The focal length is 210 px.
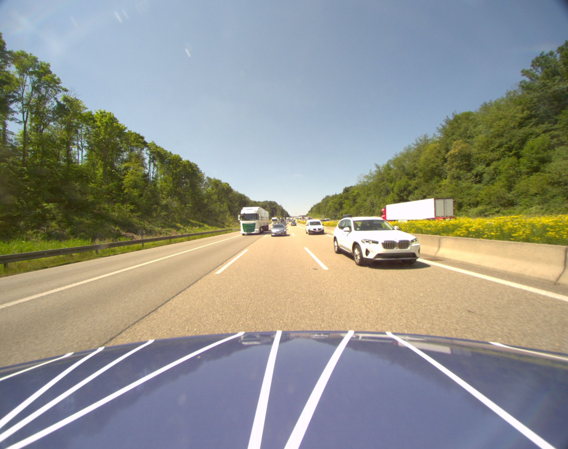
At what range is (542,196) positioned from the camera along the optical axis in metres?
29.5

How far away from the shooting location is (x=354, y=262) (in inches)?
330

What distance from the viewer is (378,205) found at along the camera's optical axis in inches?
3103

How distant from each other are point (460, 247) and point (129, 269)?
12.2 m

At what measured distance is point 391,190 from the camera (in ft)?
261

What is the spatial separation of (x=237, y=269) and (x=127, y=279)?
11.6 feet

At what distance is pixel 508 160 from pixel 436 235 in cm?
3938

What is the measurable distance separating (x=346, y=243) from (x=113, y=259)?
12400 mm

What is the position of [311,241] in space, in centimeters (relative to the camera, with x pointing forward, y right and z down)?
(1705, 213, 139)

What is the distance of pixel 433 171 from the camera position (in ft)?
184

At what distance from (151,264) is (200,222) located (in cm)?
6885

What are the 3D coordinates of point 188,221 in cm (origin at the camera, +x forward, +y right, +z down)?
(6445, -2938, -80)

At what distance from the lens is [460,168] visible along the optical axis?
48.3m

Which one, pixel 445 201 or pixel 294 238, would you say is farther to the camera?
pixel 445 201

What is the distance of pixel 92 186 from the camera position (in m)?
35.9

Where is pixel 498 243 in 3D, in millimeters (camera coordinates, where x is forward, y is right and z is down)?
(6764, 6629, 600)

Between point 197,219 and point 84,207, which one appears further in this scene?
point 197,219

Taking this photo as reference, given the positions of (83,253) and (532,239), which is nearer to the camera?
(532,239)

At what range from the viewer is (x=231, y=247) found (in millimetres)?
15302

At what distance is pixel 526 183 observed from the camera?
99.8 feet

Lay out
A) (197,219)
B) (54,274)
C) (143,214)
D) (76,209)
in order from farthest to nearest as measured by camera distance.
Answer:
(197,219) > (143,214) > (76,209) > (54,274)

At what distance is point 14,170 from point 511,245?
158 ft

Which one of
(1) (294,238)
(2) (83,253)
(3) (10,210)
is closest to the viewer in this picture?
(2) (83,253)
